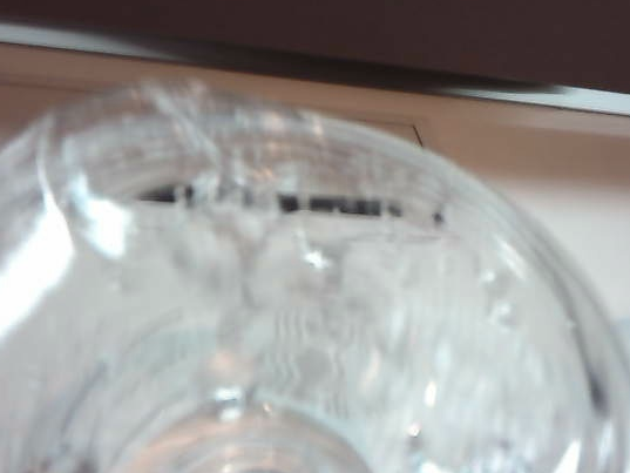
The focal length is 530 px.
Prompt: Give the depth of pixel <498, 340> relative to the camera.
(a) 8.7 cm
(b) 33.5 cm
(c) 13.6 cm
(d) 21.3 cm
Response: d

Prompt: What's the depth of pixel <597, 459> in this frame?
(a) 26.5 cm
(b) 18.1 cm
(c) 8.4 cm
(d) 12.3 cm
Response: b

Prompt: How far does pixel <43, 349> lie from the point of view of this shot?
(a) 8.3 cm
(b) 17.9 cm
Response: b

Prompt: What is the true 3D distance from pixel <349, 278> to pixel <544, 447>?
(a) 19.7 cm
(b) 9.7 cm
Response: b

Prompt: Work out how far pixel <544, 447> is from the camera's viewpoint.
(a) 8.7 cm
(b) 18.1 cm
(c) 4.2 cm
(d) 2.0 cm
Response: b

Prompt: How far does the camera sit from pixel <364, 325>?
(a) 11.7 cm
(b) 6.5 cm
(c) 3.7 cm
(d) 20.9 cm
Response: d

